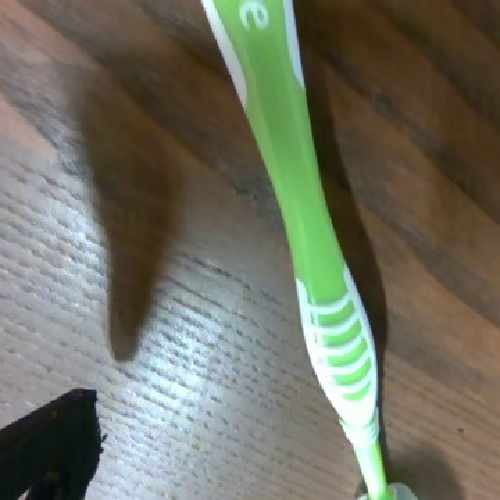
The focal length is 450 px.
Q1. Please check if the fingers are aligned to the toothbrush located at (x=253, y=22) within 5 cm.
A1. No

